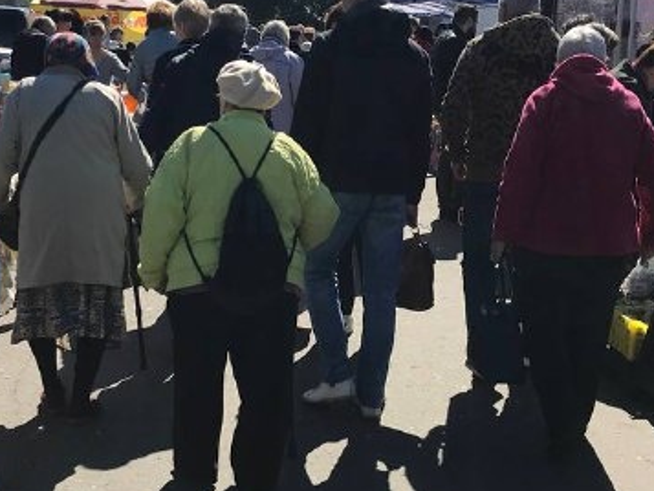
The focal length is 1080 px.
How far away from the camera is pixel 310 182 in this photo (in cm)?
425

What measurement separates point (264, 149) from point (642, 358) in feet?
8.36

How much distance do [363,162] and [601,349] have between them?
1335 mm

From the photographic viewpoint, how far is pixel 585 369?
4.64 m

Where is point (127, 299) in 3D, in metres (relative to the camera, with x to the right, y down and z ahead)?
(-1.42, 0.38, 7.60)

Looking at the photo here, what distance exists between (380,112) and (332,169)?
1.13 feet

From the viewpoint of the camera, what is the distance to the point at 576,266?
14.8 feet

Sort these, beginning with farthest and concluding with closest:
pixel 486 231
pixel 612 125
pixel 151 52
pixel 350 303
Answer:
1. pixel 151 52
2. pixel 350 303
3. pixel 486 231
4. pixel 612 125

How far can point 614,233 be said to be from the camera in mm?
4477

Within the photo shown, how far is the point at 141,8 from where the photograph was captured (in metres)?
16.5

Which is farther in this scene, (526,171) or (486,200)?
(486,200)

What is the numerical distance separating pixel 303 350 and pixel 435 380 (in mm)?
886

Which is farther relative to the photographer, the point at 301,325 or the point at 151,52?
the point at 151,52

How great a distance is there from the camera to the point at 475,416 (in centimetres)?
527

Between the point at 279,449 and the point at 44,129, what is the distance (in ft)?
5.81

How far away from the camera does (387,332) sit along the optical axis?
5.08 metres

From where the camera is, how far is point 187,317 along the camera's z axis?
412 centimetres

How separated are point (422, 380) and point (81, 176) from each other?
2166 mm

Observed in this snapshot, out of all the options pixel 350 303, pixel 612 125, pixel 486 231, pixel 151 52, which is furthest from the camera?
pixel 151 52

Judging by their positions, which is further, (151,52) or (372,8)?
(151,52)

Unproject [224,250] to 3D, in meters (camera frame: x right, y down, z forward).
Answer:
(-0.38, 0.02, 4.02)

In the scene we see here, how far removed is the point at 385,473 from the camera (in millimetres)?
4547

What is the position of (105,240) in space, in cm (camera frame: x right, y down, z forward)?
(-101, -2, 486)
